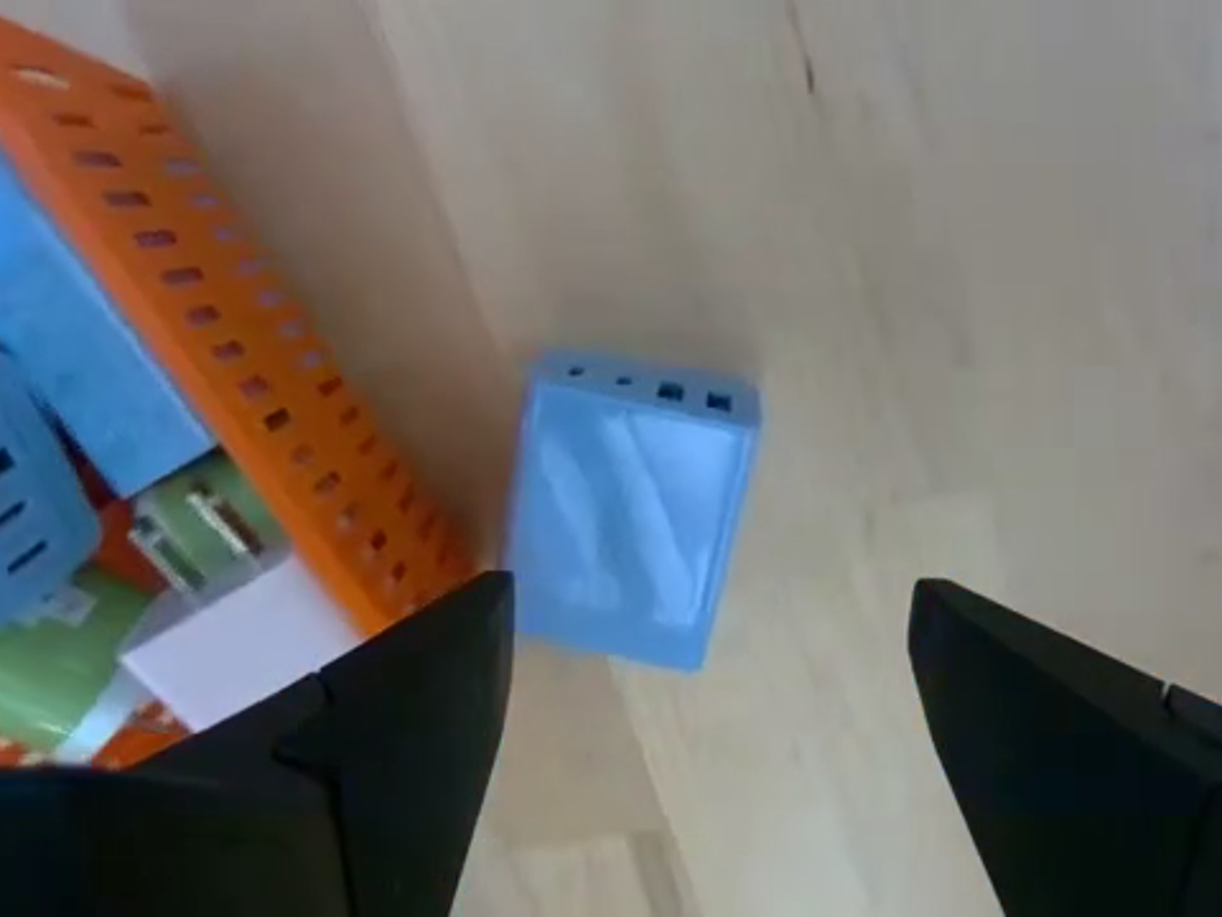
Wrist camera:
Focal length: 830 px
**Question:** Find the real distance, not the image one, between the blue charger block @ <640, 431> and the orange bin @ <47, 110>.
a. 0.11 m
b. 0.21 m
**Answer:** a

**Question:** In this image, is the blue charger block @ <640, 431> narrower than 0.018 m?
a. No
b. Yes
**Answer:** a

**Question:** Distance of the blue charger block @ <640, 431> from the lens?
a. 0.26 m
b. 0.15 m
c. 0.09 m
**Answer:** b

